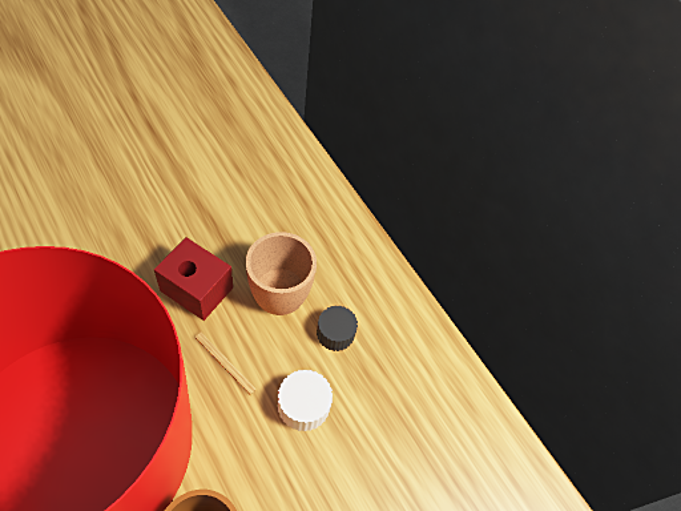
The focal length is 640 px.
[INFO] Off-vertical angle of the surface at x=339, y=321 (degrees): 90 degrees
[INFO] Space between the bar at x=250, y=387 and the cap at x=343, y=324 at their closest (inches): 3.5 inches
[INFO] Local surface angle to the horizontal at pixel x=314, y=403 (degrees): 0 degrees
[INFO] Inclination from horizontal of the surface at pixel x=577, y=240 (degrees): 90 degrees
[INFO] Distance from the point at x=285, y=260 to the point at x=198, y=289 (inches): 4.3 inches
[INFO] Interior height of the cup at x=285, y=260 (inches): 2.5 inches
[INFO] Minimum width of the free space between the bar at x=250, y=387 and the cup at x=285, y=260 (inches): 2.6 inches
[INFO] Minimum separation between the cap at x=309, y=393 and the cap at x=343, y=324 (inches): 1.6 inches
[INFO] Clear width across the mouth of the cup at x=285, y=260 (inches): 2.6 inches
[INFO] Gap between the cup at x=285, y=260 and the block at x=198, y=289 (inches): 0.7 inches
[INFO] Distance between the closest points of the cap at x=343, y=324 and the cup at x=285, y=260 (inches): 1.0 inches
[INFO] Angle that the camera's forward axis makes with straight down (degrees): 32 degrees
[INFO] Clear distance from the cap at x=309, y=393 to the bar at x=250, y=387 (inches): 1.0 inches
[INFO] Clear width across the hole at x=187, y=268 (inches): 0.8 inches
